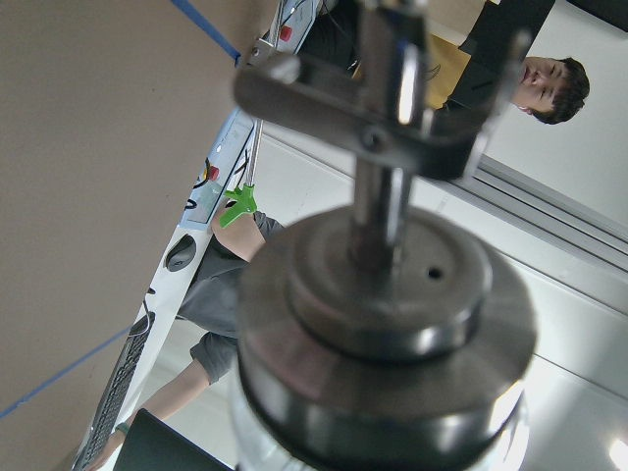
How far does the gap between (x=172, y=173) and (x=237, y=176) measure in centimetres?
63.6

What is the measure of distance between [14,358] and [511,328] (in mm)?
421

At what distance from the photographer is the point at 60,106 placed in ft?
0.96

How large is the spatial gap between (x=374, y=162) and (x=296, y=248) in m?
0.04

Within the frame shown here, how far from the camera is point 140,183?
465 mm

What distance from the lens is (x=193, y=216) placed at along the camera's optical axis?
3.117ft

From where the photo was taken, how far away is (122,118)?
371mm

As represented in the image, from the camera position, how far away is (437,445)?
0.356 ft

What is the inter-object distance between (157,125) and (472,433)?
1.342 ft

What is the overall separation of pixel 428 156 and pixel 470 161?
0.035ft

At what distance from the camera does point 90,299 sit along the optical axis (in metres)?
0.48

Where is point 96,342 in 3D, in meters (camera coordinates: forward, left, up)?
(0.564, 0.272, -0.136)

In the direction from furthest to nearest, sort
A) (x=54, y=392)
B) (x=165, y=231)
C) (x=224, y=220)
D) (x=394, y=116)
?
1. (x=224, y=220)
2. (x=165, y=231)
3. (x=54, y=392)
4. (x=394, y=116)

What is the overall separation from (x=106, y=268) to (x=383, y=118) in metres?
0.45

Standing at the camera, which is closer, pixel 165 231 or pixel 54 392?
pixel 54 392

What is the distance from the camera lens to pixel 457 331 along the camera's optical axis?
116 mm

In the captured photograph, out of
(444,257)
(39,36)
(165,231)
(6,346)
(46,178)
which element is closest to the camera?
(444,257)

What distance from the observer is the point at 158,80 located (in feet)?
1.31

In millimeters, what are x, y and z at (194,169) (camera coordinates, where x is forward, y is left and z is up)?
(598, 159, 85)

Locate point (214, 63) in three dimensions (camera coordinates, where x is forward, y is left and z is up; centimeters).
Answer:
(49.4, 11.0, 18.6)

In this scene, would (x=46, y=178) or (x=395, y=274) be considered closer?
(x=395, y=274)

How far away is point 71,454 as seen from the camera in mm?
684

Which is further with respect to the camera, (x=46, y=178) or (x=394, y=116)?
(x=46, y=178)
